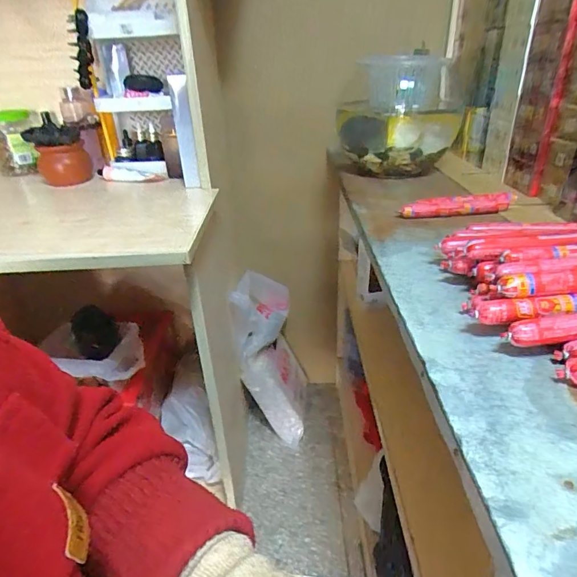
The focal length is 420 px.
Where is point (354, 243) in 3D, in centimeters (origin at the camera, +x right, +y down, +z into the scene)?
(16.0, -11.0, 101.7)

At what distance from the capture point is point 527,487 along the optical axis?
227 millimetres

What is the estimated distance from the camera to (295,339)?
137.2cm

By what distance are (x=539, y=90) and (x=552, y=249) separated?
0.443 meters

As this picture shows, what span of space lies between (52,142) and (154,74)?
257mm

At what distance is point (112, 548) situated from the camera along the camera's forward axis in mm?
269

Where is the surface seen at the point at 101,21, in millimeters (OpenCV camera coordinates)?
(-349, -498, 777)

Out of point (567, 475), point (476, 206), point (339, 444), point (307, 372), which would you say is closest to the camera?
point (567, 475)

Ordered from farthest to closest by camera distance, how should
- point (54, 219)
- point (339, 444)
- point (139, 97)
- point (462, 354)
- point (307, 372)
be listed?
point (307, 372) > point (339, 444) > point (54, 219) > point (139, 97) > point (462, 354)

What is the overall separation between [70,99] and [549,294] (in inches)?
37.85

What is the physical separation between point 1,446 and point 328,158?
2.685 ft

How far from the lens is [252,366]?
111.1cm

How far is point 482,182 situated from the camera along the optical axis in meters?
0.825

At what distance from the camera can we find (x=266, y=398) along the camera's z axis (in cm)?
116.7

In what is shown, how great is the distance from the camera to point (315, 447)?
1261mm

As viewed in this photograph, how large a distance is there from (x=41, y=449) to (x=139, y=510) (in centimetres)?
9.8

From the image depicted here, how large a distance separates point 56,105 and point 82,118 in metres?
0.065

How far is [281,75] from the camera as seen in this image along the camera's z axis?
3.153 ft

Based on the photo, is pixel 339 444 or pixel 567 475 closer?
pixel 567 475

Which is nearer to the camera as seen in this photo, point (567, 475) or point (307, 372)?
point (567, 475)

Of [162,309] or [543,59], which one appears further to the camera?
[162,309]

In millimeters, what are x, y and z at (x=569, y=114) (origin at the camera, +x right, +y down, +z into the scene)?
(405, -250, 601)

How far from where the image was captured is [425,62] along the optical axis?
74.2cm
